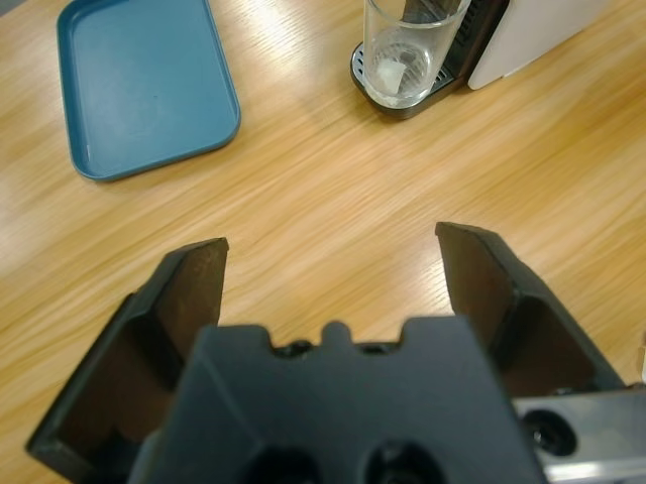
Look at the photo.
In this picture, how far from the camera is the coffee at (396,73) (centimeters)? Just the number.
23.3
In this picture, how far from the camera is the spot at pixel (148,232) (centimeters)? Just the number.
28.3
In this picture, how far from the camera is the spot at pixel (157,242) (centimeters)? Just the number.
28.1
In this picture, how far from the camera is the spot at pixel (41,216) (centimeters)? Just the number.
28.8
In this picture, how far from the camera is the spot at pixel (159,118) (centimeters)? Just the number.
30.2
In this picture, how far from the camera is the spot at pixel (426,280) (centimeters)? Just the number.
26.8
